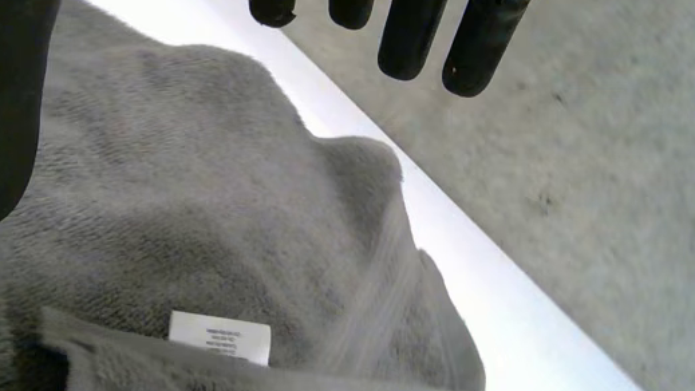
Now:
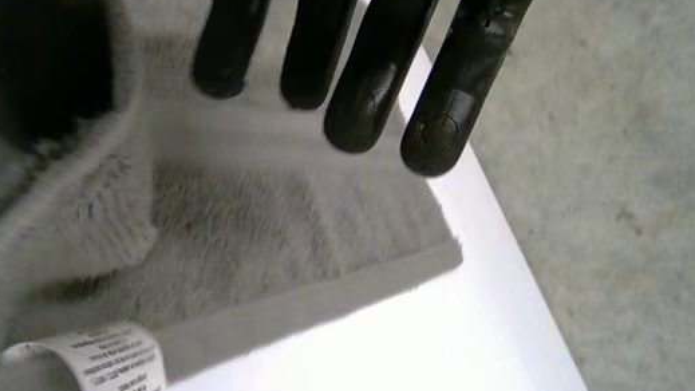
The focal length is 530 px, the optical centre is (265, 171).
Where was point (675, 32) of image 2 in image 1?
[694, 151]
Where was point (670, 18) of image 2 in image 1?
[683, 140]
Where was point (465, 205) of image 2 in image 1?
[569, 361]
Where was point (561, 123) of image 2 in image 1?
[626, 254]
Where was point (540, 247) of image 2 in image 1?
[660, 381]
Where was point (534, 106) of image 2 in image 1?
[593, 244]
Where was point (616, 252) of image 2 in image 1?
out of view
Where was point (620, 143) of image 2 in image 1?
[693, 260]
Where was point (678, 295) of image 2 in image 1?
out of view
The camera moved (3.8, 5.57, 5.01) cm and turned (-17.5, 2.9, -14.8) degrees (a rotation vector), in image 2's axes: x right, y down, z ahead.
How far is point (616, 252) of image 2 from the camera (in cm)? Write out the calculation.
Match in image 1: out of view, so can't triangulate
Estimated depth ≈ 53.4 cm
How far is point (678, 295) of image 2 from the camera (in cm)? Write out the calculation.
Match in image 1: out of view, so can't triangulate
Estimated depth ≈ 51.1 cm
